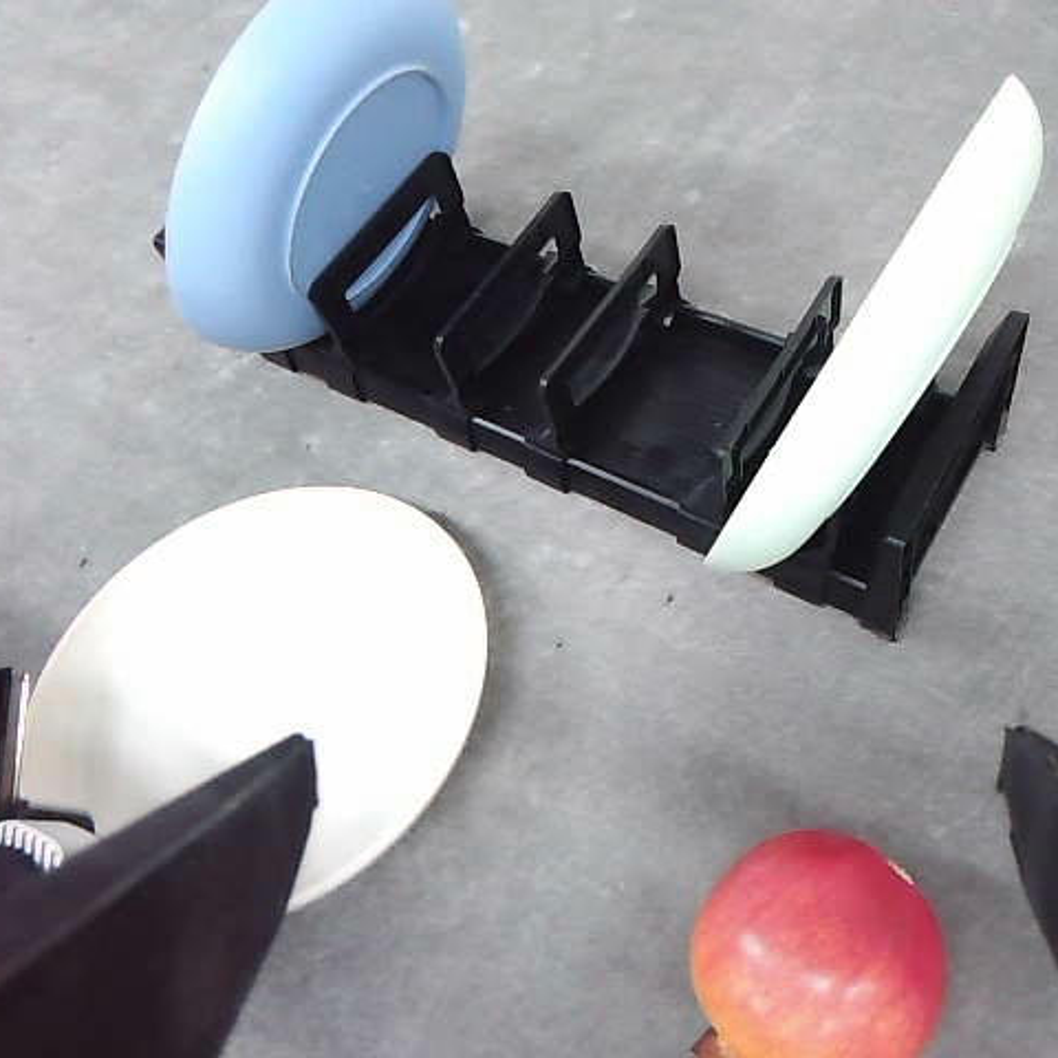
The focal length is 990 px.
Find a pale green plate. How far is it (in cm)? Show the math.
Position in the image: (887, 333)
Endpoints: (752, 571), (1039, 116)
Span in the image = √((1039 − 752)² + (571 − 116)²) = 538 px
Physical span ≈ 17.0 cm
Depth = focal length × physical span / span in the image = 990 × 17.0 / 538 = 31.3 cm
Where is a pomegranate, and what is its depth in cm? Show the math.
Position in the image: (821, 946)
Endpoints: (691, 943), (944, 943)
Span in the image = 944 − 691 = 253 px
Physical span ≈ 7.9 cm
Depth = focal length × physical span / span in the image = 990 × 7.9 / 253 = 30.9 cm
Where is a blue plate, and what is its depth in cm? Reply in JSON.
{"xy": [311, 168], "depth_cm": 41.1}
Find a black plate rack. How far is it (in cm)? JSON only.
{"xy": [642, 400], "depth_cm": 49.6}
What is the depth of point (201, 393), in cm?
55.3
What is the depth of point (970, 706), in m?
0.397
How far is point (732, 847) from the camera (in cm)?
38.5
